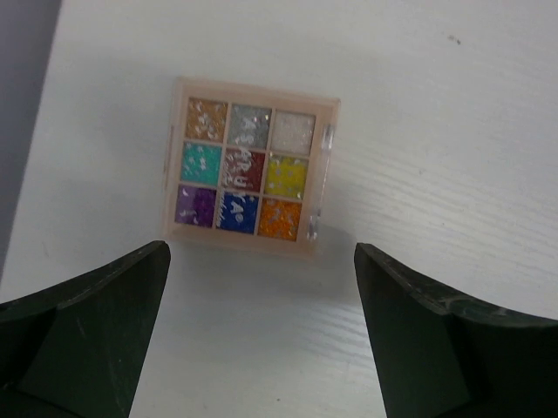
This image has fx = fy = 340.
is the pink-cased nine-colour glitter palette over 3cm wide
Return JSON.

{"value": true}

camera to the pink-cased nine-colour glitter palette distance pls
Use centimeters. Return JSON.

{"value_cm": 15.4}

